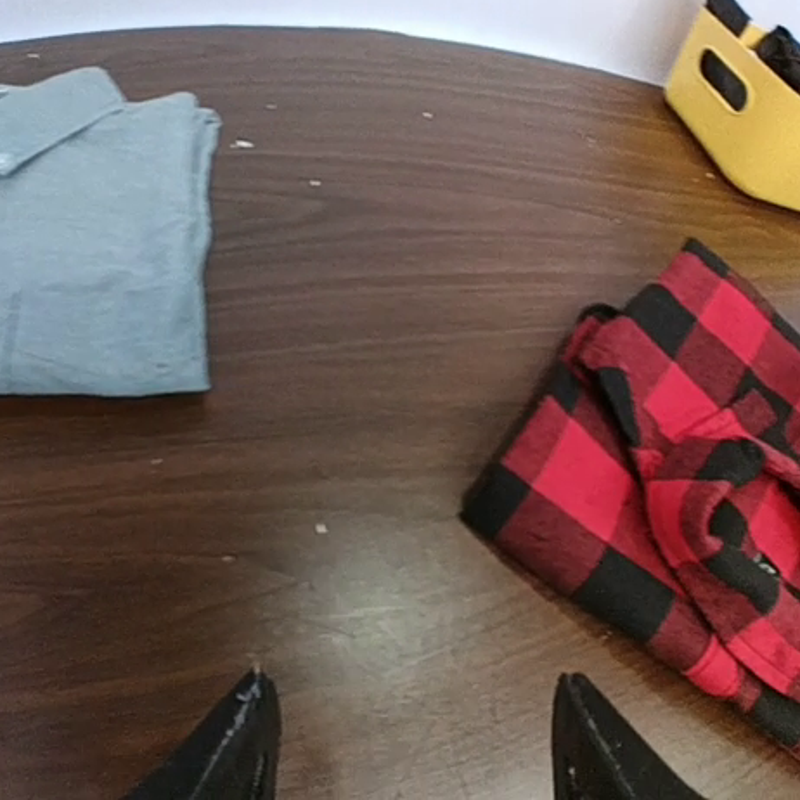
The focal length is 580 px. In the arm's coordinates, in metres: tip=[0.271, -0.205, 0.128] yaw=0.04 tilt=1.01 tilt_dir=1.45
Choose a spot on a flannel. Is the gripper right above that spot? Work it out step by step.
Flannel: pixel (693, 478)
Going straight down, the gripper lands at: (331, 715)
Gap right in the picture: about 0.138 m
Gap up in the picture: about 0.089 m
Picture right, in the arm's axes = (cos(yaw), sin(yaw)) = (cos(0.04), sin(0.04)) = (0.999, 0.040)
Picture up, in the arm's axes = (-sin(yaw), cos(yaw)) = (-0.040, 0.999)
Move = gap right * picture right + gap up * picture up = 0.138 * (0.999, 0.040) + 0.089 * (-0.040, 0.999) = (0.134, 0.094) m
Target = tip + move = (0.271, -0.205) + (0.134, 0.094) = (0.405, -0.111) m
Length of the move = sqrt(0.134^2 + 0.094^2) = 0.164 m
Lined up (within 0.02 m)? 0.164 >= 0.02, so no
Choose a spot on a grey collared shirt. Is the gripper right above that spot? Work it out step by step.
Grey collared shirt: pixel (26, 224)
Going straight down, the gripper lands at: (331, 715)
Gap right in the picture: about -0.161 m
Gap up in the picture: about 0.176 m
Picture right, in the arm's axes = (cos(yaw), sin(yaw)) = (cos(0.04), sin(0.04)) = (0.999, 0.040)
Picture up, in the arm's axes = (-sin(yaw), cos(yaw)) = (-0.040, 0.999)
Move = gap right * picture right + gap up * picture up = -0.161 * (0.999, 0.040) + 0.176 * (-0.040, 0.999) = (-0.168, 0.169) m
Target = tip + move = (0.271, -0.205) + (-0.168, 0.169) = (0.103, -0.036) m
Length of the move = sqrt((-0.168)^2 + 0.169^2) = 0.238 m
Lined up (within 0.02 m)? 0.238 >= 0.02, so no
